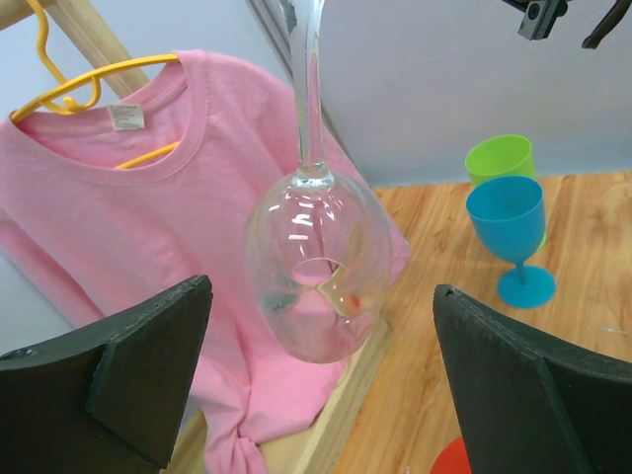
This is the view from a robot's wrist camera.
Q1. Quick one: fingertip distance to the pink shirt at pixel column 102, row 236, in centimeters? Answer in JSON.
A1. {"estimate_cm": 39.0}

